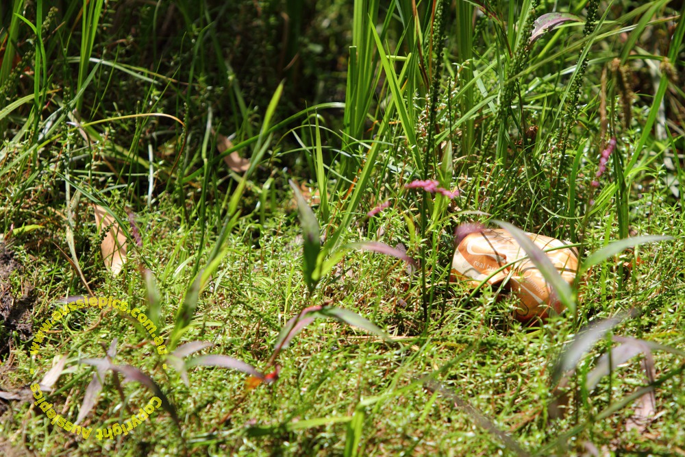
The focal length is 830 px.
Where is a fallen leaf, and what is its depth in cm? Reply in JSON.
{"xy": [111, 240], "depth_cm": 85.1}
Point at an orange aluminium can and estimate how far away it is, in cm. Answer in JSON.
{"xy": [519, 273], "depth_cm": 72.3}
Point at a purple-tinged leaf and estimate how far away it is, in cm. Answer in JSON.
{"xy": [309, 238], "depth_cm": 61.3}
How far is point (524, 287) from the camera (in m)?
0.73
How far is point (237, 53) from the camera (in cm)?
109.3
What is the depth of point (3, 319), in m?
0.75
